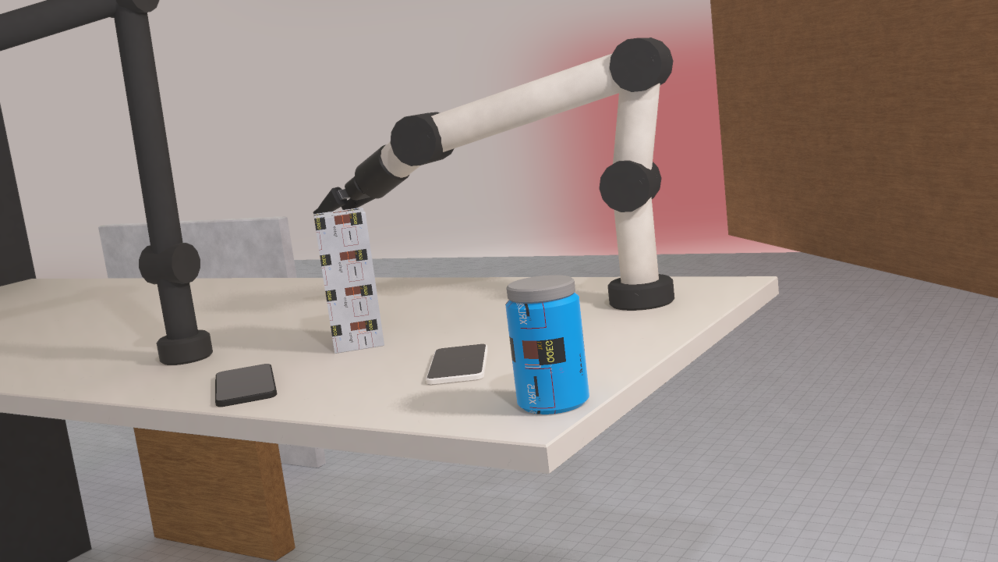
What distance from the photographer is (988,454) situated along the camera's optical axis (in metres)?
2.68

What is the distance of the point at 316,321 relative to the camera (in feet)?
5.53

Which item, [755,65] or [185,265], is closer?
[185,265]

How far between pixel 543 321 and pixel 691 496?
1722 millimetres

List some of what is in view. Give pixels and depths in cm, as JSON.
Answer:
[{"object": "box", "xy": [348, 279], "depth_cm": 144.0}]

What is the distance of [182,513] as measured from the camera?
2701 millimetres

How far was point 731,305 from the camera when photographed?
57.30 inches

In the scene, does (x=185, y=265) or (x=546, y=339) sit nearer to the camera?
(x=546, y=339)

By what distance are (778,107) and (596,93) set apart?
4.41m

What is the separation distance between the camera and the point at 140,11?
1.43 m

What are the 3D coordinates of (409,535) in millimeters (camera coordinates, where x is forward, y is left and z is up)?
(2609, 225, -641)

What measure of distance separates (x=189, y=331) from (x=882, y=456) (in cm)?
196.3

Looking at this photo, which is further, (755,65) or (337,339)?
(755,65)

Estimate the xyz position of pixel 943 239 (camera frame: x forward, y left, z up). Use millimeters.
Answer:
(4451, -1912, 179)

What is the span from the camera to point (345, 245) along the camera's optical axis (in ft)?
4.69

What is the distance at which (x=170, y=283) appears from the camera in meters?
1.49

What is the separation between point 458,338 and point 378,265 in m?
5.45

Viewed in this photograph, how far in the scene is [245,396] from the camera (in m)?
1.26
